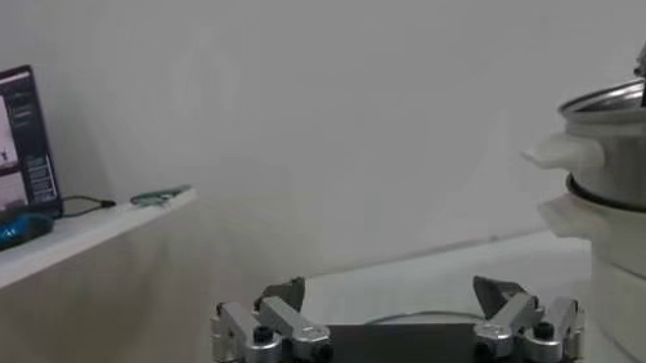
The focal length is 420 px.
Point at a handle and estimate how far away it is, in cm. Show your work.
Pixel: (568, 152)
Edges: (523, 152), (604, 152)
Size in pixels = 604 - 523 = 81 px
Real size ≈ 6.7 cm
Depth = focal length * real size / size in pixels = 420 * 6.7 / 81 = 34.7 cm
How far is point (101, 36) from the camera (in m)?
0.73
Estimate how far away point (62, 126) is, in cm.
77.7
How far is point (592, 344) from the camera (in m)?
0.39
